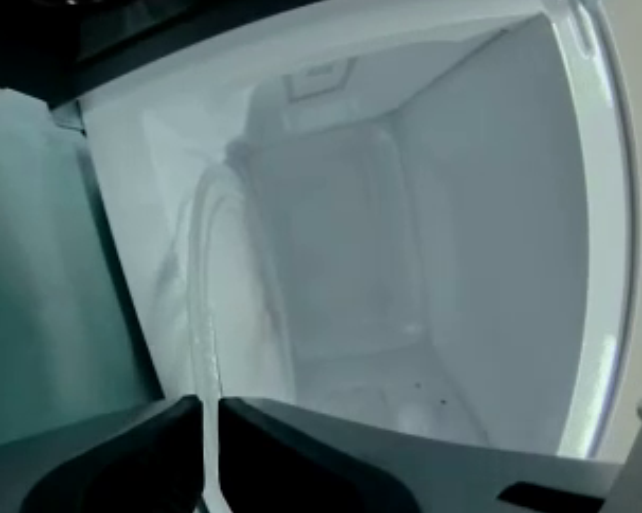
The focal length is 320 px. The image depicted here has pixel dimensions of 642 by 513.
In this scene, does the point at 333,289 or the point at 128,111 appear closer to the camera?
the point at 128,111

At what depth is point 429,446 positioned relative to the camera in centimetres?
7.4

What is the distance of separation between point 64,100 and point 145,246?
72 mm

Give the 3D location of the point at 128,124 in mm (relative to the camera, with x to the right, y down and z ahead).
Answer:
(-76, -56, 109)

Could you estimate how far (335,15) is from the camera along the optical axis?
9.9 cm

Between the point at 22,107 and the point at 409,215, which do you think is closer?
the point at 22,107

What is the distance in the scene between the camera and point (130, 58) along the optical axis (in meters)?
0.087

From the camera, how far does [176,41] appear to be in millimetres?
89

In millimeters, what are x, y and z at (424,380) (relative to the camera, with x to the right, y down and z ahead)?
(121, 137, 368)

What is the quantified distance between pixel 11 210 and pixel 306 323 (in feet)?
1.186

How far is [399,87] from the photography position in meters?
0.265

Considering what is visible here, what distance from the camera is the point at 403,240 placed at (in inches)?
15.61

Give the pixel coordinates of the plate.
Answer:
(200, 274)

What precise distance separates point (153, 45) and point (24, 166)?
0.232 ft

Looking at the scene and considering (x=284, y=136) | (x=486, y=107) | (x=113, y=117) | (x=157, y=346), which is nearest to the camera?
(x=113, y=117)

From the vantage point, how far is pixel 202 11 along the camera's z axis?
8.2 centimetres

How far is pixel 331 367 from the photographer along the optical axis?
41.2 centimetres

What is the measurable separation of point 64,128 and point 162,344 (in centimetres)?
11.1
